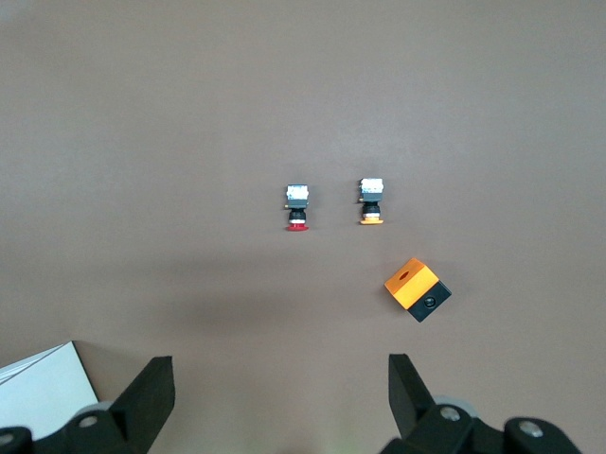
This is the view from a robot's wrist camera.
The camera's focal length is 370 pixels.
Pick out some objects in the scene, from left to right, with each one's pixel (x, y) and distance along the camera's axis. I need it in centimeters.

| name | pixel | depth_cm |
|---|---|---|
| small toy figure | [296, 195] | 61.5 |
| small toy figure | [371, 188] | 61.6 |
| orange and black block | [417, 288] | 58.2 |

